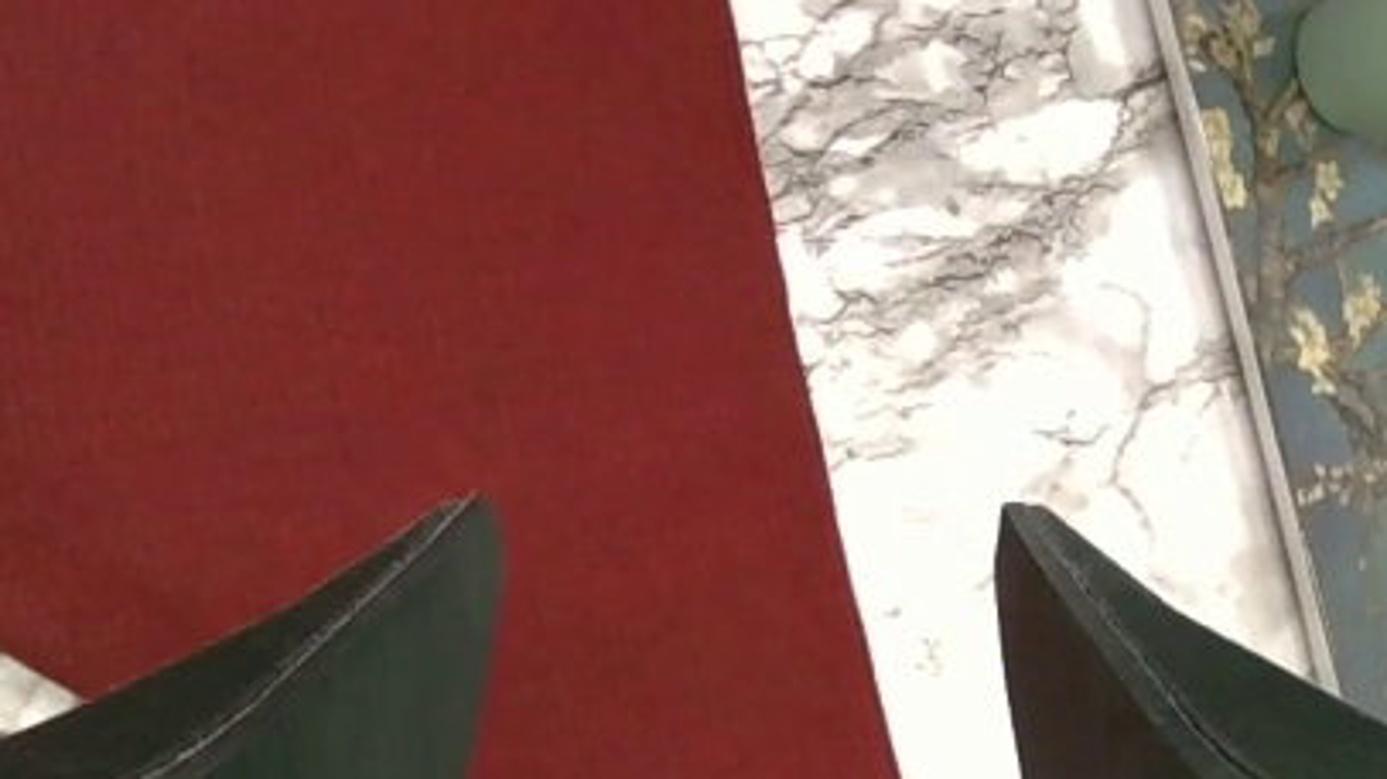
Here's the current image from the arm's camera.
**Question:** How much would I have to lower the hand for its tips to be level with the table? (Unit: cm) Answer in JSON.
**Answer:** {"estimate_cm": 20.8}

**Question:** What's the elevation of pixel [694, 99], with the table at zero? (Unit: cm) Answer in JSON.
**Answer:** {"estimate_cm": 0.0}

